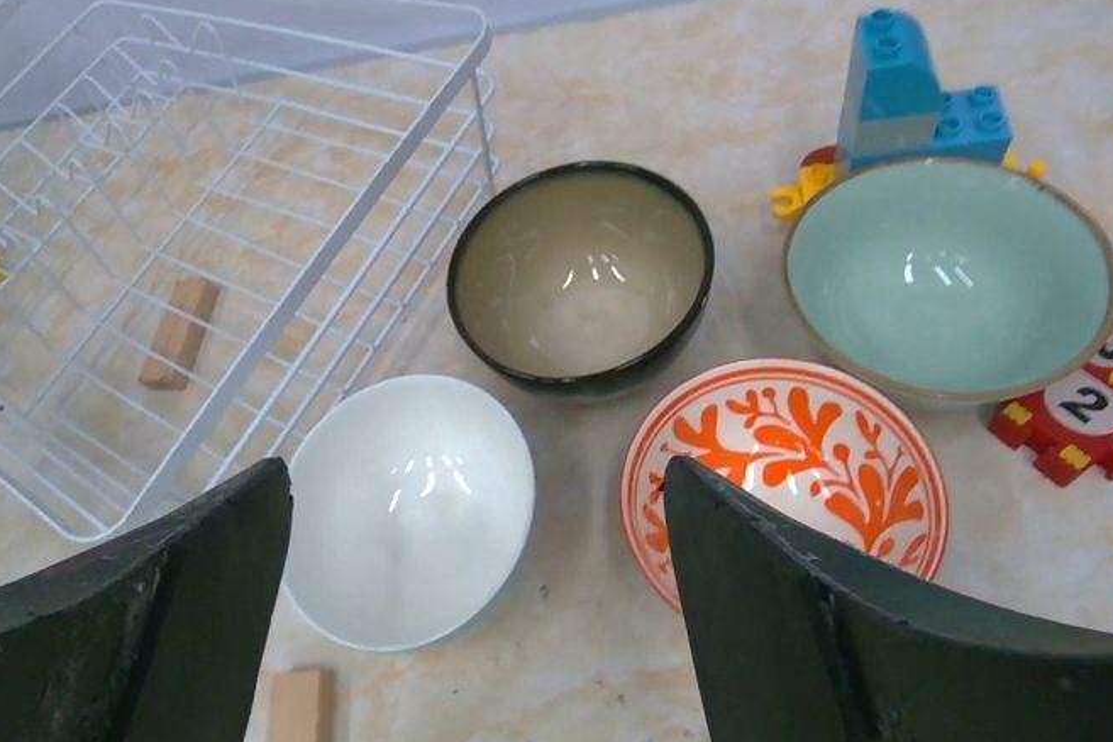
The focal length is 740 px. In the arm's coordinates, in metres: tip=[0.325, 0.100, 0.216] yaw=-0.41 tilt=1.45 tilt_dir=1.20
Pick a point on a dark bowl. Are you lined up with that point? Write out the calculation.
Dark bowl: pixel (583, 256)
Spot straight below the gripper: (614, 669)
Offset right in the image ~ 0.006 m (as if seen from straight overhead; perspective puts the point's pixel left of the landing spot)
Offset up in the image ~ 0.196 m
Image right, in the arm's axes = (cos(yaw), sin(yaw)) = (cos(-0.41), sin(-0.41)) = (0.917, -0.399)
Image up, in the arm's axes = (-sin(yaw), cos(yaw)) = (0.399, 0.917)
Move = offset right * image right + offset up * image up = 0.006 * (0.917, -0.399) + 0.196 * (0.399, 0.917) = (0.084, 0.177) m
Goal = tip + move = (0.325, 0.100) + (0.084, 0.177) = (0.409, 0.277) m
Distance to move = sqrt(0.084**2 + 0.177**2) = 0.196 m
Lined up (within 0.02 m)? 0.196 >= 0.02, so no
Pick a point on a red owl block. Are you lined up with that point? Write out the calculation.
Red owl block: pixel (1096, 417)
Spot straight below the gripper: (614, 669)
Offset right in the image ~ 0.205 m
Offset up in the image ~ 0.079 m
Image right, in the arm's axes = (cos(yaw), sin(yaw)) = (cos(-0.41), sin(-0.41)) = (0.917, -0.399)
Image up, in the arm's axes = (-sin(yaw), cos(yaw)) = (0.399, 0.917)
Move = offset right * image right + offset up * image up = 0.205 * (0.917, -0.399) + 0.079 * (0.399, 0.917) = (0.220, -0.009) m
Goal = tip + move = (0.325, 0.100) + (0.220, -0.009) = (0.545, 0.091) m
Distance to move = sqrt(0.220**2 + (-0.009)**2) = 0.220 m
Lined up (within 0.02 m)? 0.220 >= 0.02, so no
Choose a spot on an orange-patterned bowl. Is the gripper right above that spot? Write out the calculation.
Orange-patterned bowl: pixel (783, 422)
Spot straight below the gripper: (614, 669)
Offset right in the image ~ 0.084 m
Offset up in the image ~ 0.085 m
Image right, in the arm's axes = (cos(yaw), sin(yaw)) = (cos(-0.41), sin(-0.41)) = (0.917, -0.399)
Image up, in the arm's axes = (-sin(yaw), cos(yaw)) = (0.399, 0.917)
Move = offset right * image right + offset up * image up = 0.084 * (0.917, -0.399) + 0.085 * (0.399, 0.917) = (0.111, 0.044) m
Goal = tip + move = (0.325, 0.100) + (0.111, 0.044) = (0.436, 0.144) m
Distance to move = sqrt(0.111**2 + 0.044**2) = 0.119 m
Lined up (within 0.02 m)? 0.119 >= 0.02, so no
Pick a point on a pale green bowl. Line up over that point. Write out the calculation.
Pale green bowl: pixel (952, 266)
Spot straight below the gripper: (614, 669)
Offset right in the image ~ 0.168 m
Offset up in the image ~ 0.150 m
Image right, in the arm's axes = (cos(yaw), sin(yaw)) = (cos(-0.41), sin(-0.41)) = (0.917, -0.399)
Image up, in the arm's axes = (-sin(yaw), cos(yaw)) = (0.399, 0.917)
Move = offset right * image right + offset up * image up = 0.168 * (0.917, -0.399) + 0.150 * (0.399, 0.917) = (0.214, 0.071) m
Goal = tip + move = (0.325, 0.100) + (0.214, 0.071) = (0.539, 0.171) m
Distance to move = sqrt(0.214**2 + 0.071**2) = 0.225 m
Lined up before moving (within 0.02 m)? 0.225 >= 0.02, so no
